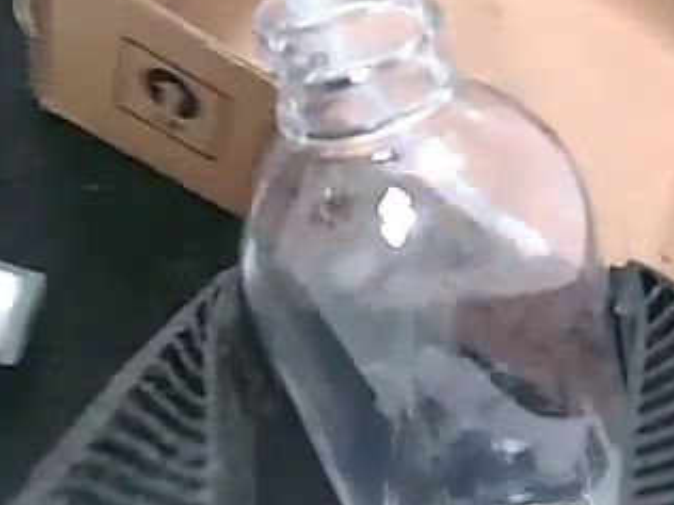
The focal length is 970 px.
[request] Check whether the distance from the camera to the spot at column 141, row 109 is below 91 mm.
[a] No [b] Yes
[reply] [a]
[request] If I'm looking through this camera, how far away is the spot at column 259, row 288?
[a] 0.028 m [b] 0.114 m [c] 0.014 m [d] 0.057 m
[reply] [b]
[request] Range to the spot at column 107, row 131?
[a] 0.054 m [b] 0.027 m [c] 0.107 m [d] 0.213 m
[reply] [d]
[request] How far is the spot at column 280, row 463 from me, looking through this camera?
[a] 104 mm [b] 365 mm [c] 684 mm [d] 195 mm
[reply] [d]
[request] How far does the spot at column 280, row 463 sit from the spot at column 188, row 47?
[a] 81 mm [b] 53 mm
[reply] [a]
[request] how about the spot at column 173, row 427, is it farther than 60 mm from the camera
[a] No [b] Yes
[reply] [b]
